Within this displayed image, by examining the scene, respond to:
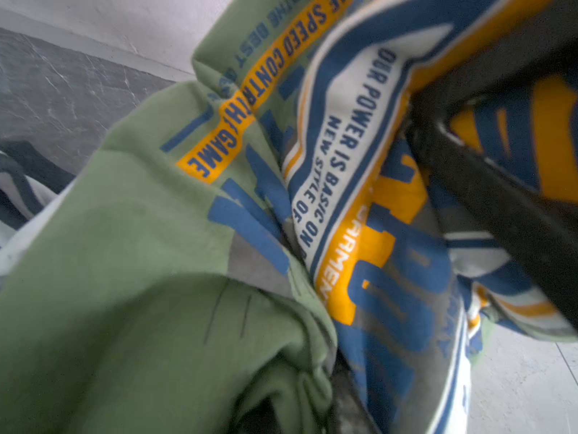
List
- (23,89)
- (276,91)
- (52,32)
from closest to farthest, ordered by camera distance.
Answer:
(276,91) → (23,89) → (52,32)

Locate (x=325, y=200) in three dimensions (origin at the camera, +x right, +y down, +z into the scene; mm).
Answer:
(12, -5, 78)

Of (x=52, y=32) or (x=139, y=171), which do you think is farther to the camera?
(x=52, y=32)

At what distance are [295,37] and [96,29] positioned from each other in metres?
0.27

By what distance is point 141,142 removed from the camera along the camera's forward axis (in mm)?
86

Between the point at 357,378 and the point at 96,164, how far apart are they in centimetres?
10.5

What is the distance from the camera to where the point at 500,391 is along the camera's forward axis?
387 mm

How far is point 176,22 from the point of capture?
267 millimetres

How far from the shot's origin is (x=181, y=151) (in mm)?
89

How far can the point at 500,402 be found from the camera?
38.9 centimetres

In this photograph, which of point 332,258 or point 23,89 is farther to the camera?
point 23,89

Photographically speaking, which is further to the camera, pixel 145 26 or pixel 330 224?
pixel 145 26

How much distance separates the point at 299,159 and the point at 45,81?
22.2cm

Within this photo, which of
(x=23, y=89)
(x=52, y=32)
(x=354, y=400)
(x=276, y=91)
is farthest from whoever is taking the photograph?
(x=52, y=32)

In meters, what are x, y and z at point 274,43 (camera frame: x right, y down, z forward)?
(-0.005, -0.059, 0.087)

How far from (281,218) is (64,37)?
0.851 ft

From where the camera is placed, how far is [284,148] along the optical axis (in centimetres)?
9.5

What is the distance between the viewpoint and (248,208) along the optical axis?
9.3cm

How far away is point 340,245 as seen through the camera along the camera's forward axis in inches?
3.08

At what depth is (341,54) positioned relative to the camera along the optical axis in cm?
6.3

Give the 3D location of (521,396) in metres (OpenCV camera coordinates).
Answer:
(0.386, 0.278, 0.380)

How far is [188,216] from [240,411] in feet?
0.18
